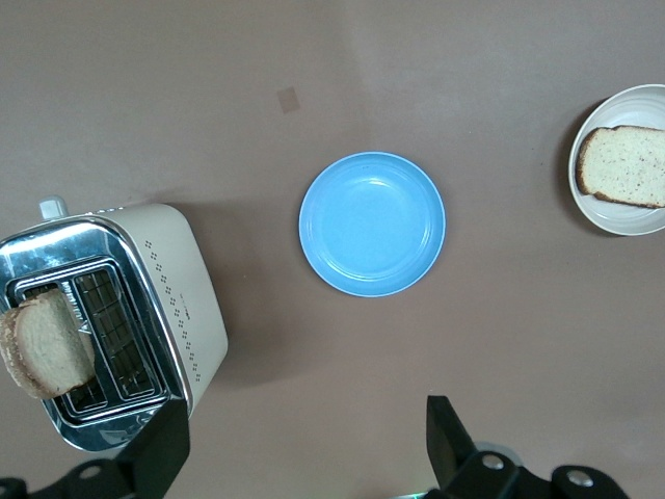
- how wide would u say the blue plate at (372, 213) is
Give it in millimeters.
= 198
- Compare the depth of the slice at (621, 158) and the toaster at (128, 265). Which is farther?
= slice
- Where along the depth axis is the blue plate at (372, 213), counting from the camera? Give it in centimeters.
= 55.8
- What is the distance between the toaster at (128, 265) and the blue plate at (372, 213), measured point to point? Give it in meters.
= 0.311
